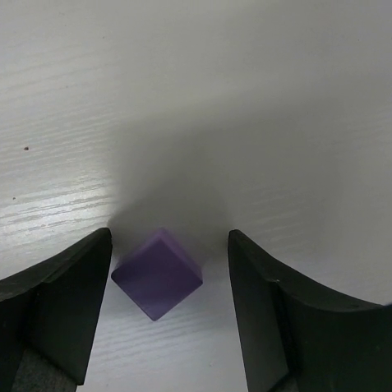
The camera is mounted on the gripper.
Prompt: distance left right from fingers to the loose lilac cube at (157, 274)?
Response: left 0.4 centimetres

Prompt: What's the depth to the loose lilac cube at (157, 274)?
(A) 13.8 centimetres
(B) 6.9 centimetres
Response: (A) 13.8 centimetres

